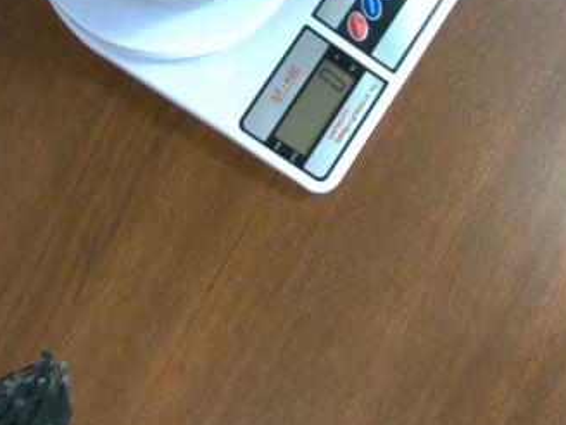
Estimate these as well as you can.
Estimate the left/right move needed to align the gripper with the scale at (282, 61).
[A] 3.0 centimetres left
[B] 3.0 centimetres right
[A] 3.0 centimetres left
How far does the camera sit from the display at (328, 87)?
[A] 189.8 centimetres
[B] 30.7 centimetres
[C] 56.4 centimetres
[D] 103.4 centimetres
[B] 30.7 centimetres
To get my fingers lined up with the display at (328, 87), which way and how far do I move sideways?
0.5 centimetres left
